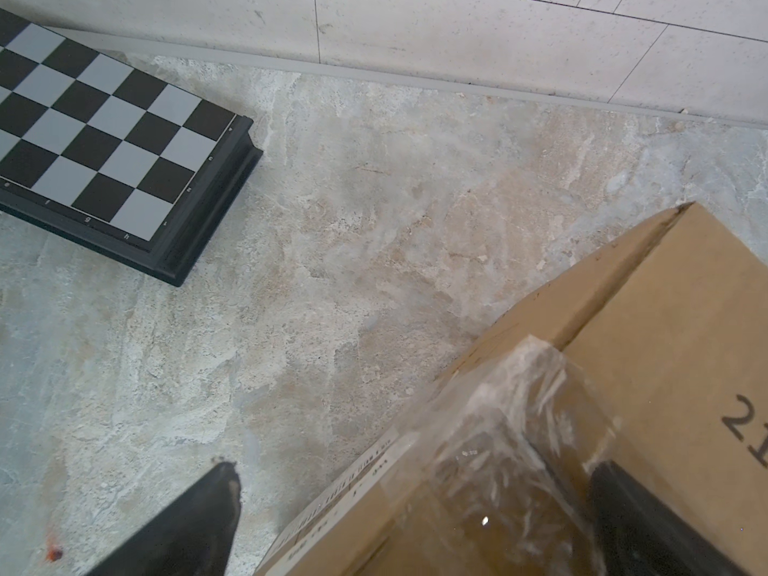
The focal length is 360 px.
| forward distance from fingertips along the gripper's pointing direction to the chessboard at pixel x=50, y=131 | 206 millimetres |
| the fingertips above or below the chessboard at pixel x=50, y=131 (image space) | below |
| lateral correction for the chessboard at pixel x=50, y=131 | left |
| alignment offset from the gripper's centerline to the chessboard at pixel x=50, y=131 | 247 millimetres to the left, 59 millimetres up |
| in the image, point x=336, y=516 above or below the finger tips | below |
